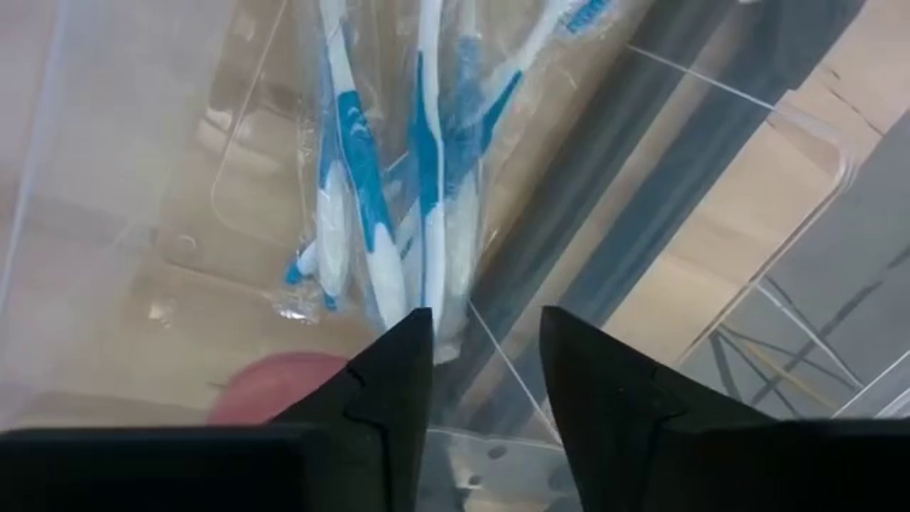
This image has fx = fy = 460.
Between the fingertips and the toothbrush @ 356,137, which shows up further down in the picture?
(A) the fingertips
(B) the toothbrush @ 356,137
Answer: (A)
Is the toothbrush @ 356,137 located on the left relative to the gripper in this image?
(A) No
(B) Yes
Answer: (B)
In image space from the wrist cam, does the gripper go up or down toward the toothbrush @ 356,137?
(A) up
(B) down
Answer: (A)
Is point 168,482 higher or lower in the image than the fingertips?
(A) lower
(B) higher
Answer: (A)
